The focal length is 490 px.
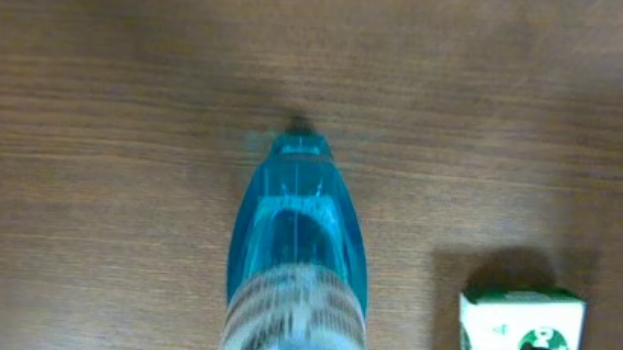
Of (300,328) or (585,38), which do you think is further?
(585,38)

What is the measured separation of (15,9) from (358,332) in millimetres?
246

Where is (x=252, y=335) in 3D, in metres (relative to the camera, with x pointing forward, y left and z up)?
(0.092, 0.011, -0.031)

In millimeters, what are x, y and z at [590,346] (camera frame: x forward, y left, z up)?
(275, -155, -96)

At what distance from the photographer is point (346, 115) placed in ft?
0.84

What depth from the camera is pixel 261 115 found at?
255 mm

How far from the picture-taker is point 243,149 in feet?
0.84

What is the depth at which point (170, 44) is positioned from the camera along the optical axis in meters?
0.25

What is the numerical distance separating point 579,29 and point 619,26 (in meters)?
0.02

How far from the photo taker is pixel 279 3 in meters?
0.25

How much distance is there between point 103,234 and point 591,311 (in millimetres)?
271

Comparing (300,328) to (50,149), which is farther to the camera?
(50,149)

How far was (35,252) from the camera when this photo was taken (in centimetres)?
26.4

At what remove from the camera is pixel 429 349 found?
275 millimetres

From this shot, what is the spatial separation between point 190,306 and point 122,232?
5.6cm

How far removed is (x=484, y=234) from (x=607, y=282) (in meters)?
0.07

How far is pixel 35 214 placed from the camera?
0.26 meters

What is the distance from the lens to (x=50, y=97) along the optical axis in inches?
9.92

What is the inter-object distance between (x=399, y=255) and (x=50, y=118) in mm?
199

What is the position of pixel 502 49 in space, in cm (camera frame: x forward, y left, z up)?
(25.1, -9.4, 6.2)

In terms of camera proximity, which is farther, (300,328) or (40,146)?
(40,146)
